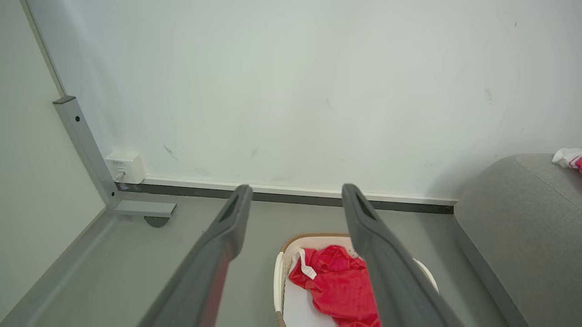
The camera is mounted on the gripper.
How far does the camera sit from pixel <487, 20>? Depth: 47.8 centimetres.
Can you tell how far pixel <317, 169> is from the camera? The camera is 72.0 centimetres from pixel <317, 169>.
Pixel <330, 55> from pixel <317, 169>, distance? ~33.2 centimetres
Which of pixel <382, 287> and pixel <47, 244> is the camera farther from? Pixel <47, 244> is the more distant one.
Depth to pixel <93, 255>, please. Approximately 57.4 centimetres.
